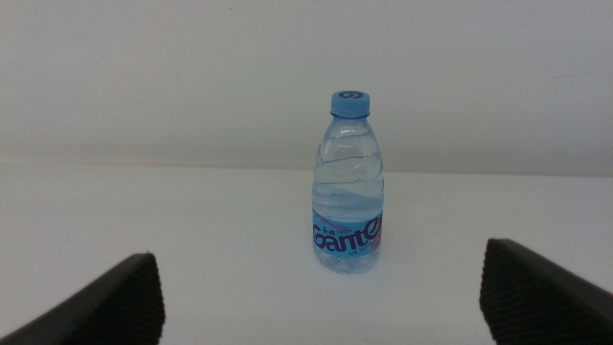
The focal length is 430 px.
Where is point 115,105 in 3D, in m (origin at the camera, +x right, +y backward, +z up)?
(-0.272, -0.642, 0.101)

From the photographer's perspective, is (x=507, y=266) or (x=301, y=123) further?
(x=301, y=123)

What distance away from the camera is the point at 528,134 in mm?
613

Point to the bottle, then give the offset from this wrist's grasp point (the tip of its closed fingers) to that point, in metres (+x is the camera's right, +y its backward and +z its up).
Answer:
[351, 182], offset (0.034, -0.229, 0.026)

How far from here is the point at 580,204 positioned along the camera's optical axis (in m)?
0.519

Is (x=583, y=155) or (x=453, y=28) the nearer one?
(x=453, y=28)

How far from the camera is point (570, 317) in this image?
82 millimetres

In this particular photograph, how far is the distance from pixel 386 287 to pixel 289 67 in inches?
13.40

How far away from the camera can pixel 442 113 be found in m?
0.608

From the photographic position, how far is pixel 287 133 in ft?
2.106

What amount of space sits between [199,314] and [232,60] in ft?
1.204

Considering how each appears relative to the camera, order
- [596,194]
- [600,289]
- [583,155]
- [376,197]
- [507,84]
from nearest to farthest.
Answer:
[600,289] < [376,197] < [596,194] < [507,84] < [583,155]

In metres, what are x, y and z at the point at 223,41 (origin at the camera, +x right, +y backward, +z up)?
(-0.104, -0.592, 0.181)

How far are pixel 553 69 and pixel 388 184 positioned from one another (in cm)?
26.6

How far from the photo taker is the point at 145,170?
0.614 meters

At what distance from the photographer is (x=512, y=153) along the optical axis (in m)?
0.627

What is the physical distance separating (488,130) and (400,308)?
35.5 cm

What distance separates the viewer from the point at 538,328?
8.9 centimetres
